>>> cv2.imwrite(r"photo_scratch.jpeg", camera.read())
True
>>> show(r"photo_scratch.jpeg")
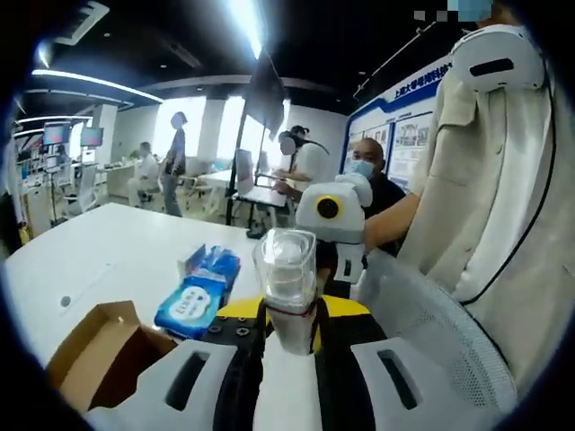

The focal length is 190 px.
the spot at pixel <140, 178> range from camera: 226.9 centimeters
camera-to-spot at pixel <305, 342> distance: 10.7 centimeters
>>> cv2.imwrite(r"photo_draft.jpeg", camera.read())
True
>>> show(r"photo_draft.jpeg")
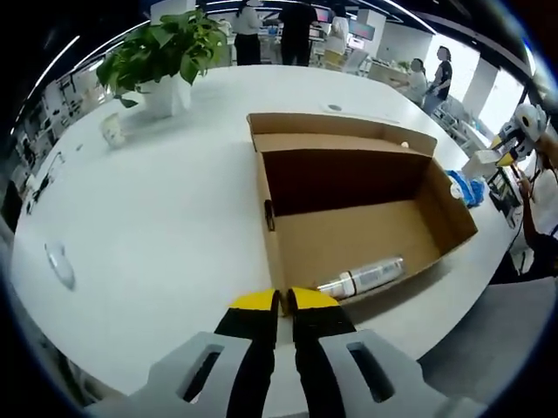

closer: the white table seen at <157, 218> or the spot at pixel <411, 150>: the white table seen at <157, 218>
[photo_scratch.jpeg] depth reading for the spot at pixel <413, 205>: 28.8 centimeters
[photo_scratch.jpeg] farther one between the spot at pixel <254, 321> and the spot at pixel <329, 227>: the spot at pixel <329, 227>
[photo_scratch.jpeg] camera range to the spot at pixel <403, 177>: 198.9 centimeters
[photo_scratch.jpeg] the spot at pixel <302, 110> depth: 416.2 centimeters
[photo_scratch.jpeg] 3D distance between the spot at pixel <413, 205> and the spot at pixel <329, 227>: 19.9 centimeters
